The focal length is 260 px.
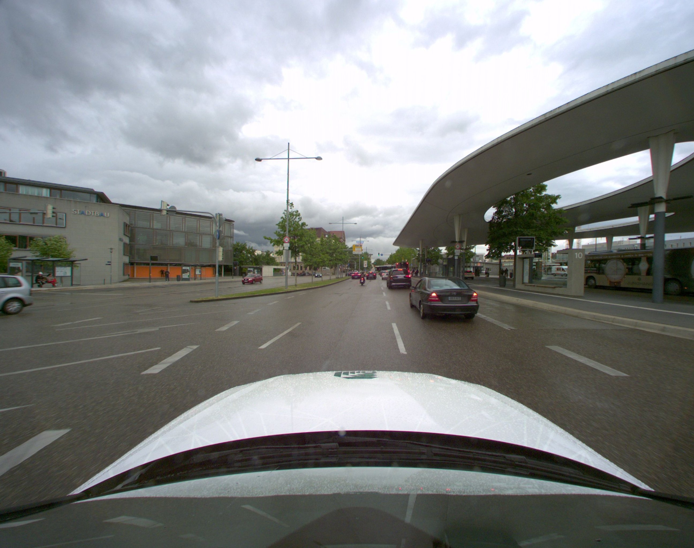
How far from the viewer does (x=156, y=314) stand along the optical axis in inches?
407

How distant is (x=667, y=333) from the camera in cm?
610

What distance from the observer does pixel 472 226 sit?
3460 centimetres

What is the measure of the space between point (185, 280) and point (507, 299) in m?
44.2

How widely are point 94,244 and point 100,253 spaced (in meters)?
1.42

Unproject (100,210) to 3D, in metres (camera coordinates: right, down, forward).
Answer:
(-35.66, -8.62, 36.89)

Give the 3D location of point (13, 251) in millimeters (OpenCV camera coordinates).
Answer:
(-35624, -2130, 27361)

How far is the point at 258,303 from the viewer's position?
13769 millimetres

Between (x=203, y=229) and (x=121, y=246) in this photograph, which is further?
(x=203, y=229)

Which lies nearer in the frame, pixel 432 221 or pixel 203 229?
pixel 432 221

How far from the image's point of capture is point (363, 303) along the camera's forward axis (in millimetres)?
13360

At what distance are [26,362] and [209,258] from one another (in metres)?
60.3

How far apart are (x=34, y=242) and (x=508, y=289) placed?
46481 millimetres

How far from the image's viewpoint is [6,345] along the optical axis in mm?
5855

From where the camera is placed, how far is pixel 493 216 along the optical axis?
25421mm

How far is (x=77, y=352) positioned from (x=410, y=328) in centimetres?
752

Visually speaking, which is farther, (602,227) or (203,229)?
(203,229)

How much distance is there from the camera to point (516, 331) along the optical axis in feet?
22.2

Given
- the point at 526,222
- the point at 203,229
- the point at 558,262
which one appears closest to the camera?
the point at 558,262

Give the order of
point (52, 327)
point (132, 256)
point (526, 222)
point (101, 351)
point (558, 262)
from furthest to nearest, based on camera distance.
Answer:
1. point (132, 256)
2. point (526, 222)
3. point (558, 262)
4. point (52, 327)
5. point (101, 351)

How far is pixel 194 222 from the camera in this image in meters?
55.9

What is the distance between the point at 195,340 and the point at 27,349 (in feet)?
10.3

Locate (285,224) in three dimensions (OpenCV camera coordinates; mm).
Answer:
(-6577, -4660, 25717)
